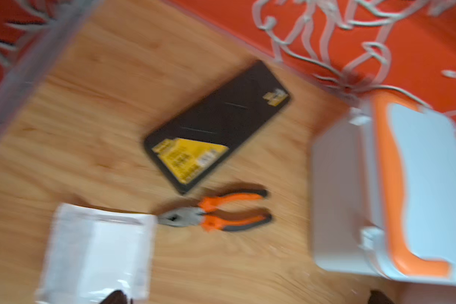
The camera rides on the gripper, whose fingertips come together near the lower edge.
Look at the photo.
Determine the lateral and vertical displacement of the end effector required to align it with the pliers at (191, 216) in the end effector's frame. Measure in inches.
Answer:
2.9 inches left and 4.6 inches down
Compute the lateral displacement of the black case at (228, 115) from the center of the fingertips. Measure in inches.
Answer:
1.2 inches left
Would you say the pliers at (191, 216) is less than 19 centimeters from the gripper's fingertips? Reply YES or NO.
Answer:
NO
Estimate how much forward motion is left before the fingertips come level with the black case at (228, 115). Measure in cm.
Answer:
Approx. 30.9 centimeters
